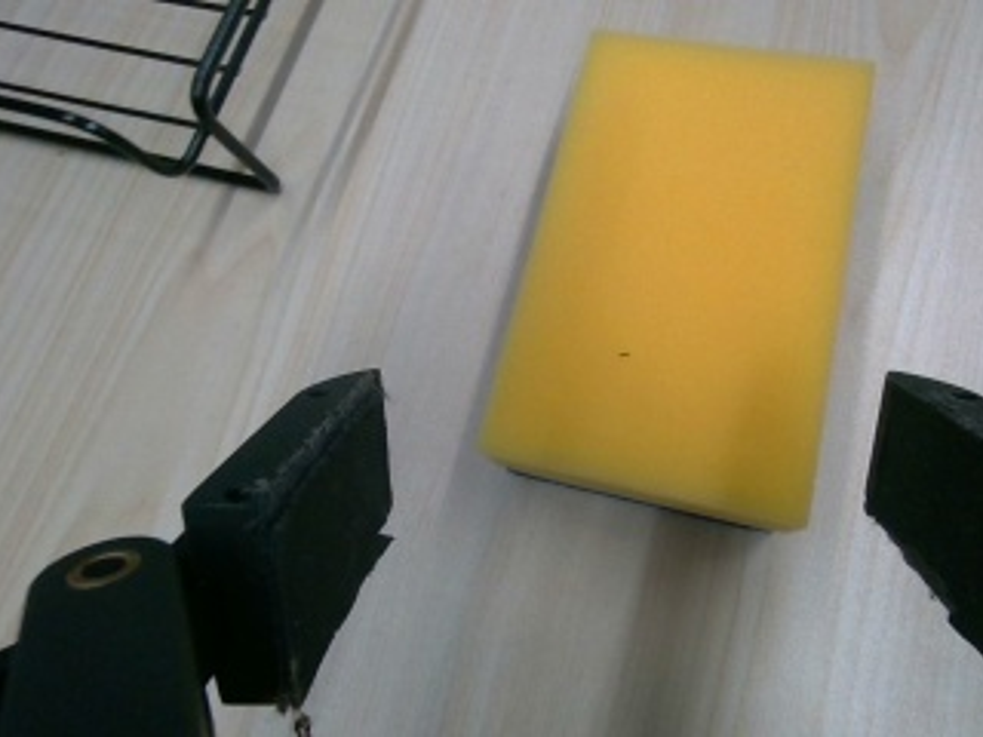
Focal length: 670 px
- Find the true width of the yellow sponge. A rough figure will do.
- Approximately 7 cm.
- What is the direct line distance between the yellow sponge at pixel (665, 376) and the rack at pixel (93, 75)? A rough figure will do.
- Approximately 22 cm.
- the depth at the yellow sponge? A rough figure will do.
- Approximately 14 cm.
